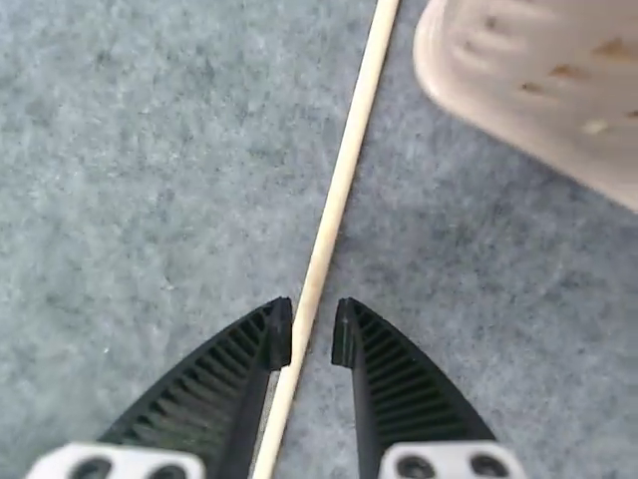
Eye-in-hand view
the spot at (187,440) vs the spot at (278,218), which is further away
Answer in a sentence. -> The more distant is the spot at (278,218).
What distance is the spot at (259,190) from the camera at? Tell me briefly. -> Depth: 17 centimeters.
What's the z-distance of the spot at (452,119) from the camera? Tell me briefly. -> 16 centimeters or so.
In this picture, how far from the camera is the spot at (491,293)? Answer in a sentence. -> The depth is 16 centimeters.
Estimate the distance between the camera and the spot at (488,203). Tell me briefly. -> Close to 16 centimeters.
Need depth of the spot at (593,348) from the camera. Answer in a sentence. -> That's 16 centimeters.
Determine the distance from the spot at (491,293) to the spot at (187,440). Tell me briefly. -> 12 centimeters
